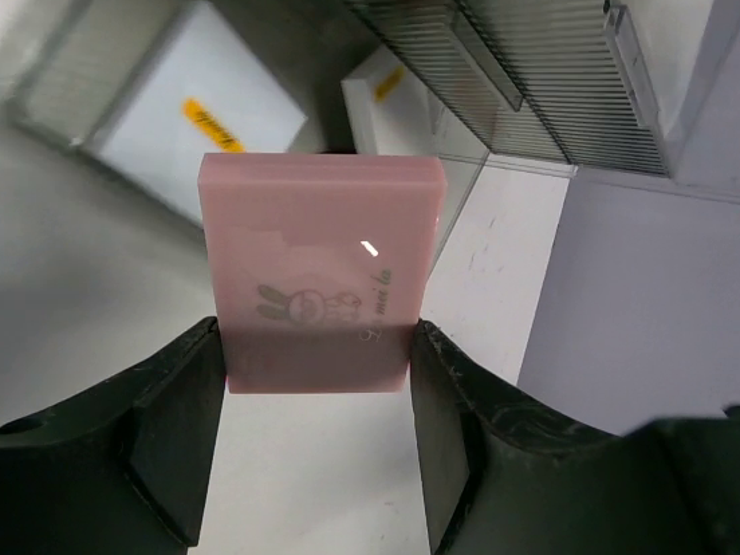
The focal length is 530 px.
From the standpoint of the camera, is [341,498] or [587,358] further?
[587,358]

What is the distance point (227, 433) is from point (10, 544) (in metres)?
0.256

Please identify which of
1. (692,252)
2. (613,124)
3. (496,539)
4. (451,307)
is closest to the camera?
(496,539)

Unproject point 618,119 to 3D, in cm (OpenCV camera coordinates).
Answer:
(10.3, -6.6, 22.4)

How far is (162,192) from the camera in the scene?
0.212 metres

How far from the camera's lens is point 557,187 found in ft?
1.917

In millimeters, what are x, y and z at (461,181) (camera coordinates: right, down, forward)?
(73, -77, 427)

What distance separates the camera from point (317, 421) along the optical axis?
0.361 m

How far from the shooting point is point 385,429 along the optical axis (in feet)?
1.424

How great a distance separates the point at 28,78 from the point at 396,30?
14.1cm

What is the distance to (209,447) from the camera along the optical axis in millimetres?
124

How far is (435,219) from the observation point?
0.391 ft

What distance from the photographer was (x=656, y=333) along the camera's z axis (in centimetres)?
60.9

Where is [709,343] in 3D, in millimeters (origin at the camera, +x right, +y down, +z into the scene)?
(362, 71, 580)

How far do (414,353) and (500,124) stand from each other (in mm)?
182

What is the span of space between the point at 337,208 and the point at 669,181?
9.08 inches

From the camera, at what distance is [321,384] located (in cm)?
15.0

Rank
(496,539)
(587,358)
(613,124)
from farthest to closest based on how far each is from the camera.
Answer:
(587,358)
(613,124)
(496,539)

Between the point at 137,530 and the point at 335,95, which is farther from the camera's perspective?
the point at 335,95

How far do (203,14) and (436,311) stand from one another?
1.001 ft

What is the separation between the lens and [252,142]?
9.41 inches

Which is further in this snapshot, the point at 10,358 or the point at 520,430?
the point at 10,358

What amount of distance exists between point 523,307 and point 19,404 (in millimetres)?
500
